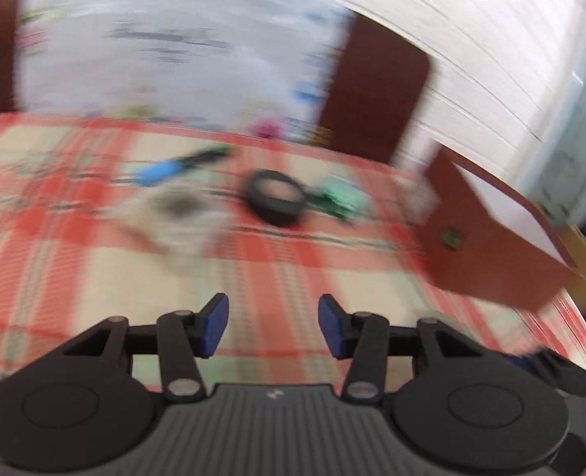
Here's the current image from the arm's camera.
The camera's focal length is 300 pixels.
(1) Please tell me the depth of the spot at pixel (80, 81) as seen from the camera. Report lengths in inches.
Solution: 12
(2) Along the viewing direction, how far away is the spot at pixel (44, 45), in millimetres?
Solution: 238
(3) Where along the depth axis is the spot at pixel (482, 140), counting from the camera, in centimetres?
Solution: 61
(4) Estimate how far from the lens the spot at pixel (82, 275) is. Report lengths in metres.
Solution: 0.17
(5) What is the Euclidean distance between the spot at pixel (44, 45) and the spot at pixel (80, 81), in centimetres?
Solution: 9
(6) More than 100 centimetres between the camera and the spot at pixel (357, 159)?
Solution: No.
